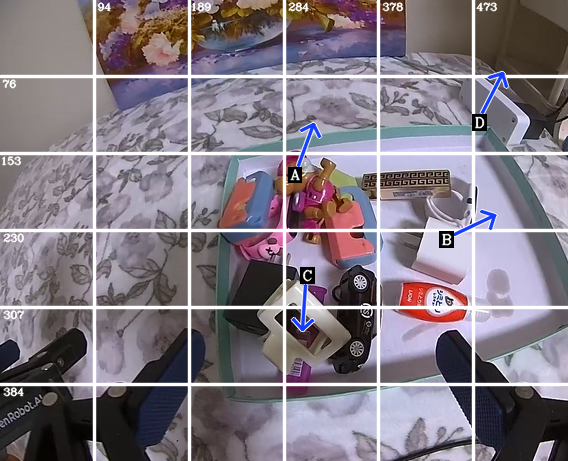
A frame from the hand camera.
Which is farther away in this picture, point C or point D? That would be point D.
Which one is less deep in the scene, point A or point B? point B
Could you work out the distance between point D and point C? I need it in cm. Close to 66.3cm.
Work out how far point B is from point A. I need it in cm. The distance is about 23.1cm.
